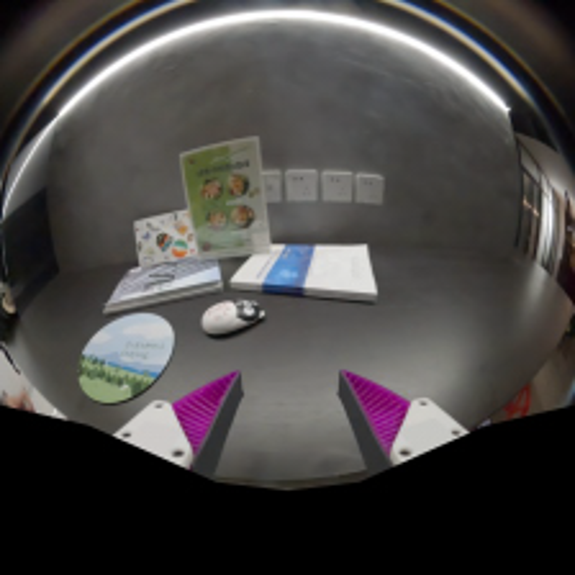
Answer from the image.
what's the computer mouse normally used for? moving a computer's cursor and clicking
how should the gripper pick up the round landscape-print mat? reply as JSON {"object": "round mat", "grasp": "pinch the rim", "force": "light", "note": "it's thin and flat, so slide it to the table edge first if the rim can't be gripped"}
how far behind the spot at pixel (327, 388), depth-wise, is the book located at (309, 270) in m? Use a full sentence. How much farther the book located at (309, 270) is than the spot at pixel (327, 388) from the camera: 0.237 meters.
Could you estimate how far the dark table located at (386, 347) is from the camera in m? Use a full sentence. The dark table located at (386, 347) sits 0.307 meters from the camera.
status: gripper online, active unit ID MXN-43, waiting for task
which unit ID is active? MXN-43
What's the depth of the mouse located at (232, 317) in this frame in m? Use a full sentence. The image puts the mouse located at (232, 317) at a depth of 0.348 meters.
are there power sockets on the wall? Yes, there's a row of white sockets on the grey wall.
How far does the camera sit from the round mat located at (127, 358) in m? Use a full sentence. The round mat located at (127, 358) has a depth from the camera of 0.281 meters.
